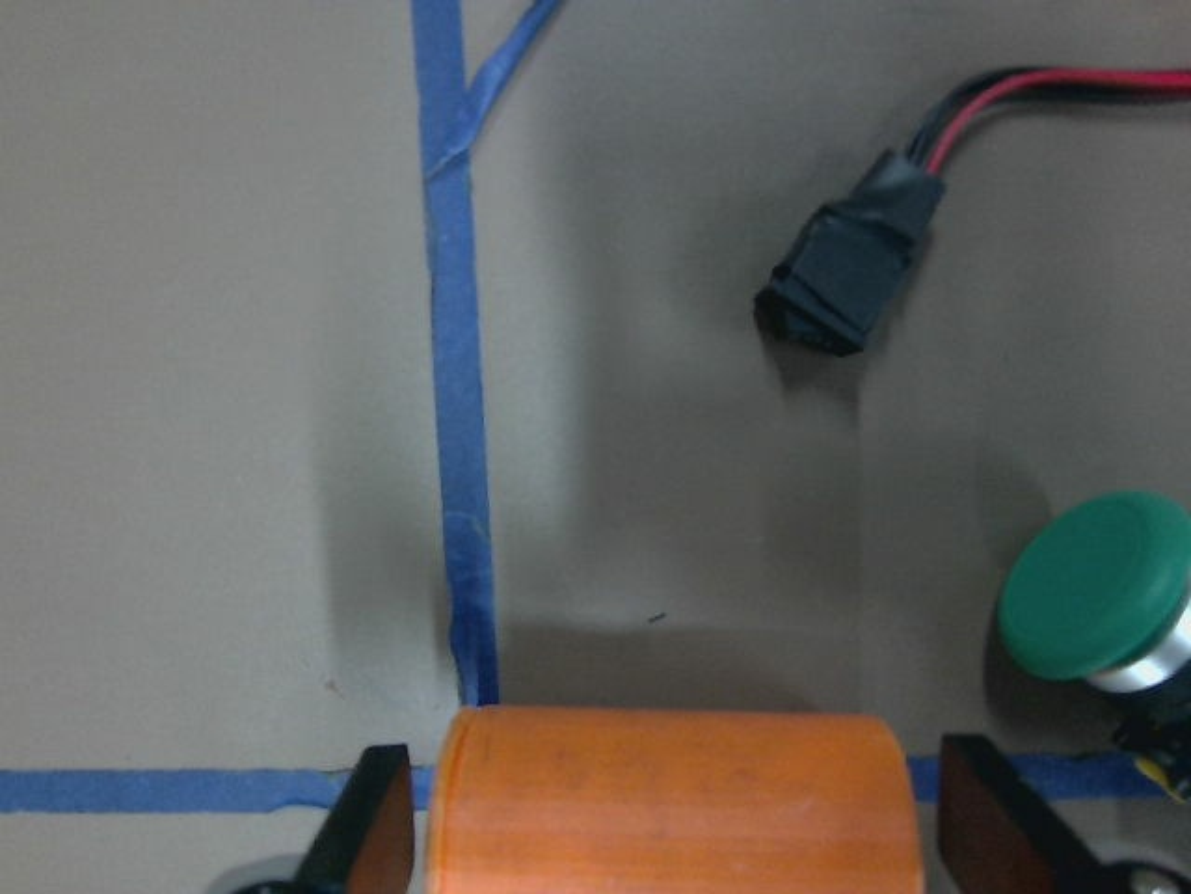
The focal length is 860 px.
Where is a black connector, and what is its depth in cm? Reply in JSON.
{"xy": [845, 269], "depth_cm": 15.7}
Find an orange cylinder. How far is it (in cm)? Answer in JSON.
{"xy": [555, 799], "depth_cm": 13.4}
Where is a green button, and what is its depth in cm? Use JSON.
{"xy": [1093, 595], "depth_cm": 14.7}
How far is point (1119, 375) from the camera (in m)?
0.171
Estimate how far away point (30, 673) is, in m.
0.189
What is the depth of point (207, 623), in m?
0.186
